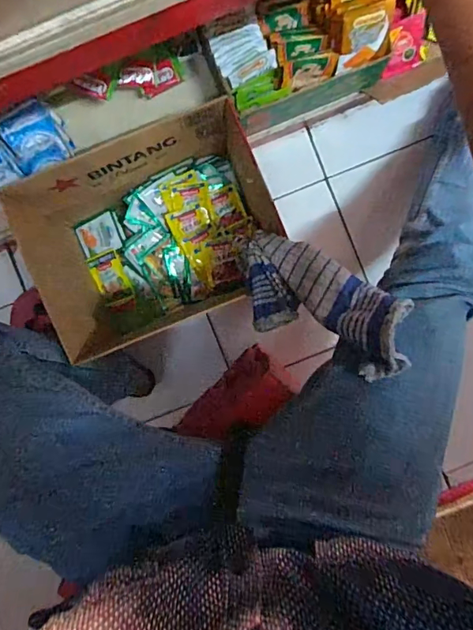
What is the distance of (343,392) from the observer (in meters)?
0.511

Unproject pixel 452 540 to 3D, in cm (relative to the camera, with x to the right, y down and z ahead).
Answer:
(37.2, 38.8, 79.9)

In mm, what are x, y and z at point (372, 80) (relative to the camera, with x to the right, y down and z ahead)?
(219, -378, 734)

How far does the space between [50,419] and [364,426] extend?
322 millimetres

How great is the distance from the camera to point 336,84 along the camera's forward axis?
718 millimetres

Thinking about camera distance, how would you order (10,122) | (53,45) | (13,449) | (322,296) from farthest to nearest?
(10,122), (322,296), (13,449), (53,45)

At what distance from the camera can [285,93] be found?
68.4cm

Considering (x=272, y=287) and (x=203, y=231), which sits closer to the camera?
(x=272, y=287)

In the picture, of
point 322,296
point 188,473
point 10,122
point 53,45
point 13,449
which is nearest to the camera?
point 53,45

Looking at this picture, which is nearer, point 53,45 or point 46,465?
point 53,45

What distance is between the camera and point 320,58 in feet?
2.108

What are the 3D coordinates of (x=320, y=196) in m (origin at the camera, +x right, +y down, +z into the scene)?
(0.172, -0.243, 0.936)

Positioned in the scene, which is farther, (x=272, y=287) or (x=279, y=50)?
(x=279, y=50)

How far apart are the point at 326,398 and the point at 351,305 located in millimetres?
108

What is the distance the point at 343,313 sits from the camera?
510 millimetres

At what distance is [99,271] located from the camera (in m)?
0.827

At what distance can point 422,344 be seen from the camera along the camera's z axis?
511mm

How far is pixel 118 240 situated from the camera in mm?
804

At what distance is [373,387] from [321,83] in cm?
47.6

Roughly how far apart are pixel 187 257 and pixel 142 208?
0.115 m

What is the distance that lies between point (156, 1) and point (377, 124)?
0.584 meters

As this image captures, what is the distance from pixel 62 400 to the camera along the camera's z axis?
1.479ft

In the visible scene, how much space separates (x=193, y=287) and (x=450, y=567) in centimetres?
64.6
